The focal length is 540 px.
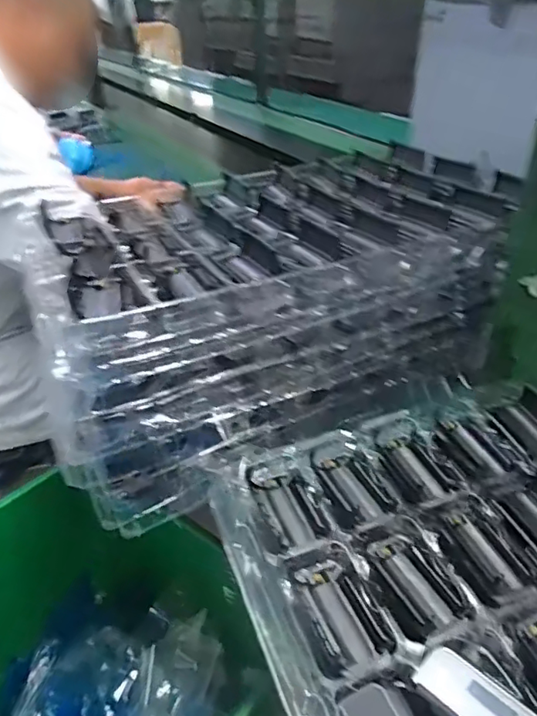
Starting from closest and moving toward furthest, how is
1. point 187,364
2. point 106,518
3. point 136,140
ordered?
point 187,364, point 106,518, point 136,140

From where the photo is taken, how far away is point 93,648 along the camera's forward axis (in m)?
0.86

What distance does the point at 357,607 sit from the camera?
1.189 feet

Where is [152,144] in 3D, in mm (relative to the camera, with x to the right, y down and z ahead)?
(-452, -831, 2150)

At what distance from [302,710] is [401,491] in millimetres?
185

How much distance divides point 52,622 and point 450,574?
70.7cm

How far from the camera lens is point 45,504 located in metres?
0.81

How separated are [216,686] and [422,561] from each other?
1.585ft

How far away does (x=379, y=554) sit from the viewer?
39.6cm

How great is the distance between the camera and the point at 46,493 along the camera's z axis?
0.81 metres

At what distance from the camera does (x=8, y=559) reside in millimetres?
777

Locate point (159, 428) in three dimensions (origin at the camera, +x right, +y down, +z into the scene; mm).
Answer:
(-98, 63, 487)

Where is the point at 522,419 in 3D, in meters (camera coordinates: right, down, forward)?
(0.237, 0.057, 0.500)

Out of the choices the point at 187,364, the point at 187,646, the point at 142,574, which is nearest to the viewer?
the point at 187,364

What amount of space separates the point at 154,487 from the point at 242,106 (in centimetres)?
238.8

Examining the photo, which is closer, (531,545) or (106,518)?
(531,545)

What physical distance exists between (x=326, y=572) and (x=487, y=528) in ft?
0.43

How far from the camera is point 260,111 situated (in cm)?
241.7

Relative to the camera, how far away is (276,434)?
552mm

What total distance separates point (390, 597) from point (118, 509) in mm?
265

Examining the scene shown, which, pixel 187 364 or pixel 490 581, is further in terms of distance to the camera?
pixel 187 364

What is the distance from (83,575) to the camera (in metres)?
0.88
